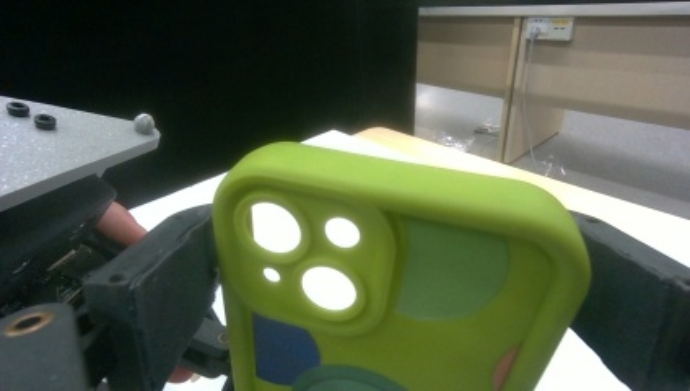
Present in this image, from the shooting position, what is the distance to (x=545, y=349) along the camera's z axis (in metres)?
0.064

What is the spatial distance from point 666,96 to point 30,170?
5.471ft

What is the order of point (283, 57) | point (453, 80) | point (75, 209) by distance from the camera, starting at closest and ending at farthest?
point (75, 209)
point (283, 57)
point (453, 80)

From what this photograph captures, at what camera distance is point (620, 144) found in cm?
176.4

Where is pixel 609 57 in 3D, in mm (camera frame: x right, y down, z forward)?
(964, -502, 1279)

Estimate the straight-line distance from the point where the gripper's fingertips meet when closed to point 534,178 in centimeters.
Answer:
41.4

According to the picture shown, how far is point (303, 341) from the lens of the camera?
83 mm

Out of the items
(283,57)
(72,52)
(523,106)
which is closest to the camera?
(72,52)

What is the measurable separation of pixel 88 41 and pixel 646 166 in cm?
215.3

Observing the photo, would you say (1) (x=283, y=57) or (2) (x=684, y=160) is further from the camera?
(2) (x=684, y=160)

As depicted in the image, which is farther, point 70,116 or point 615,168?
point 615,168

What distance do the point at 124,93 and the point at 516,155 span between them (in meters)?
1.692

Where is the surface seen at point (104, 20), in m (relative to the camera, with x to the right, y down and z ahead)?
(-0.547, -0.400, 0.800)

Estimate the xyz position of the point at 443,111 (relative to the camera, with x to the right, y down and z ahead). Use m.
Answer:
(0.684, -0.583, 2.450)

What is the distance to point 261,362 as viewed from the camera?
9.2cm

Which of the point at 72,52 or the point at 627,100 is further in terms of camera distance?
the point at 627,100

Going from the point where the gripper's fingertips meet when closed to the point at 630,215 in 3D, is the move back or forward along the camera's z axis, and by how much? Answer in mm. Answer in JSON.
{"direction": "forward", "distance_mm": 250}

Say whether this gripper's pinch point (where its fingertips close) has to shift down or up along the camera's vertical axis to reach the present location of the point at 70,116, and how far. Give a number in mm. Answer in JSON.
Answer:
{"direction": "up", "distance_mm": 28}

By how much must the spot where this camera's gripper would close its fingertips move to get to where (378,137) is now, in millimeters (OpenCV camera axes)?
(48, -105, 488)

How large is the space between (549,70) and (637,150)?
749 millimetres

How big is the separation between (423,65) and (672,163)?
1.260 metres

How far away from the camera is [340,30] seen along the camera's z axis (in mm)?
1404

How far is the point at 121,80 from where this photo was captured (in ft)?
2.803

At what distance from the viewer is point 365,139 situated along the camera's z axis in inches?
23.68

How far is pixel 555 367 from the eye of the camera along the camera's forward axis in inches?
8.65

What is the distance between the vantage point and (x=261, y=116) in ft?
4.047

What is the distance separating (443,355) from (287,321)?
0.115 ft
